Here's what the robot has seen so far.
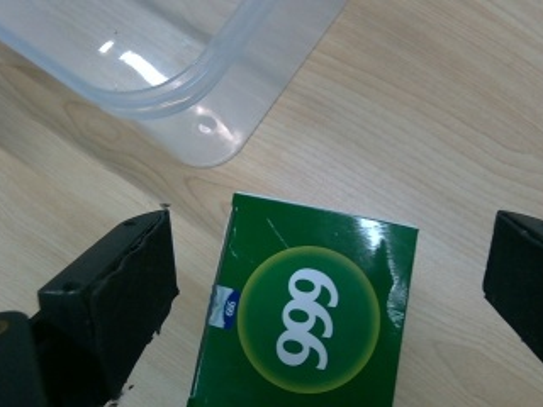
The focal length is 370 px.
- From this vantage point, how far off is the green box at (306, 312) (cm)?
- 13.8 cm
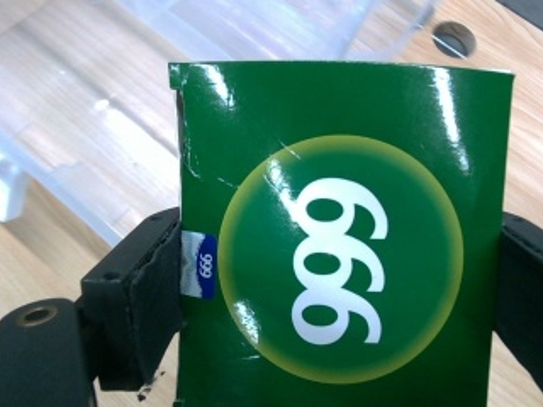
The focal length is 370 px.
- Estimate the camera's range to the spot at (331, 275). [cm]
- 8.0 cm
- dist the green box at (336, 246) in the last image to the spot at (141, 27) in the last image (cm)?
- 37.5 cm
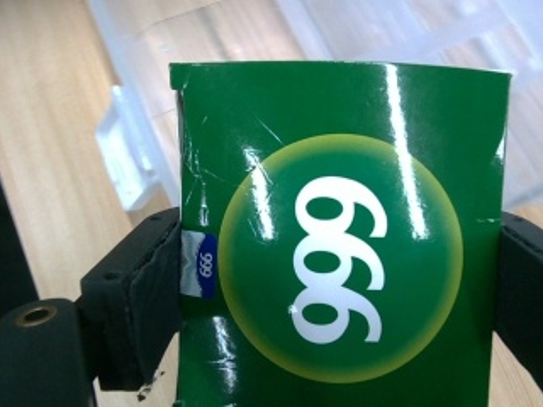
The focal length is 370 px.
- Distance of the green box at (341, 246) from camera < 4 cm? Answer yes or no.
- no
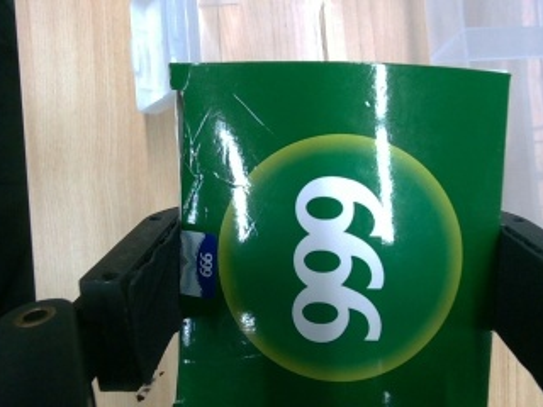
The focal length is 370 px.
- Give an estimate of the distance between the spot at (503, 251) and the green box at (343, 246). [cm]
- 3.6 cm
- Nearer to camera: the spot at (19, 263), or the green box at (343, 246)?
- the green box at (343, 246)
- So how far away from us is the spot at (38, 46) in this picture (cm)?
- 27.4 cm
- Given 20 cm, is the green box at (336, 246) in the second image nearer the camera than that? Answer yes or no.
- yes
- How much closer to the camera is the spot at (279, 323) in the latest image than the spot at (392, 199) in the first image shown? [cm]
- 13.8 cm
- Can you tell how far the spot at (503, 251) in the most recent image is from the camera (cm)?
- 7.8 cm
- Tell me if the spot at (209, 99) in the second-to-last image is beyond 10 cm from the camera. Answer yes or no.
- no
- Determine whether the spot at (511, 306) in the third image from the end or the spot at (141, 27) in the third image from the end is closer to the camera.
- the spot at (511, 306) in the third image from the end
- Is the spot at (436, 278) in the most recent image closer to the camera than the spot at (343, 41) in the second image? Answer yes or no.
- yes
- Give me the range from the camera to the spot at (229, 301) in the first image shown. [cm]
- 14.2 cm
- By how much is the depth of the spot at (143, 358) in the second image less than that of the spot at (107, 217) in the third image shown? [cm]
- 24.7 cm
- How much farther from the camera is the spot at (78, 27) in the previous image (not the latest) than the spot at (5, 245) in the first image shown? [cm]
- 12.7 cm
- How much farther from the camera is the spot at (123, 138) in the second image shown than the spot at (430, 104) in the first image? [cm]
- 10.6 cm
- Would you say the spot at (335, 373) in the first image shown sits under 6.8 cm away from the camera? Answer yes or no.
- no
